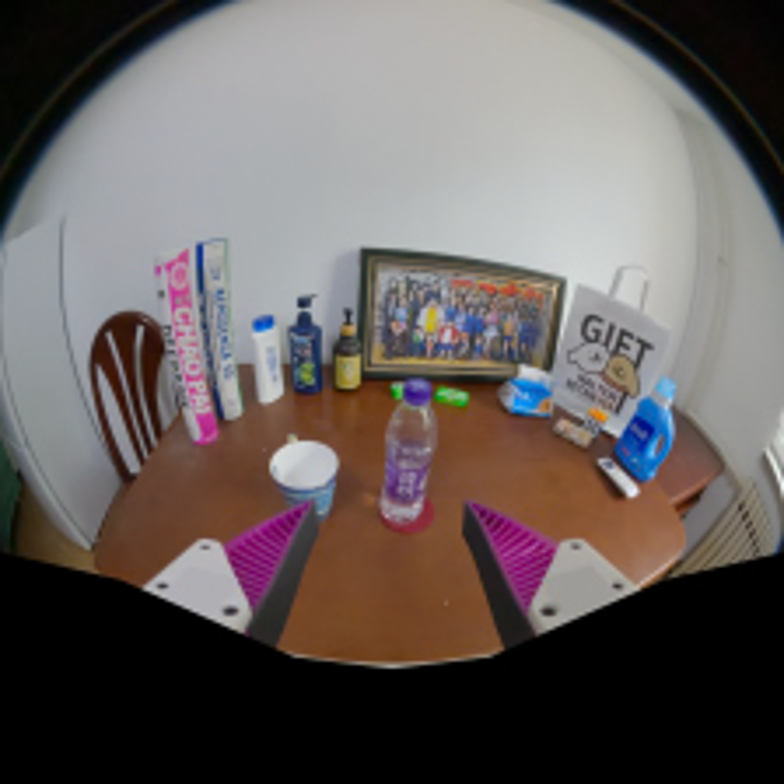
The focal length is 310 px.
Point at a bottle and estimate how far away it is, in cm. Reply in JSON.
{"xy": [411, 435], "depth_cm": 35.7}
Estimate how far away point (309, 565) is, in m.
0.365
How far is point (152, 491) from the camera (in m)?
0.402
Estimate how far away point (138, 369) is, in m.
0.671
